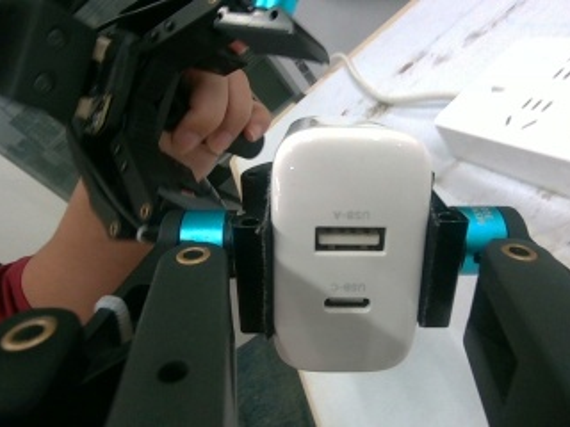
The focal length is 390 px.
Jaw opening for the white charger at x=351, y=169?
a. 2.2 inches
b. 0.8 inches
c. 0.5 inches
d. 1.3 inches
d
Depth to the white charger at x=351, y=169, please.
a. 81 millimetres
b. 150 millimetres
a
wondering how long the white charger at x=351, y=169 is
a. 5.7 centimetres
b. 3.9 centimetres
a
